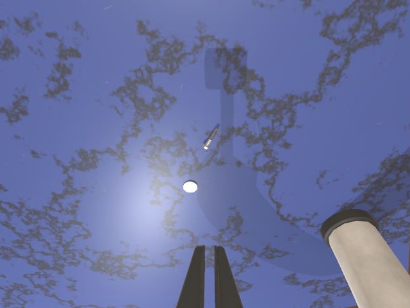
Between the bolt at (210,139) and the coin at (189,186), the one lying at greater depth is the coin.
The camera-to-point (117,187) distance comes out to 0.379m.
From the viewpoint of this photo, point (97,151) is 0.342m away.
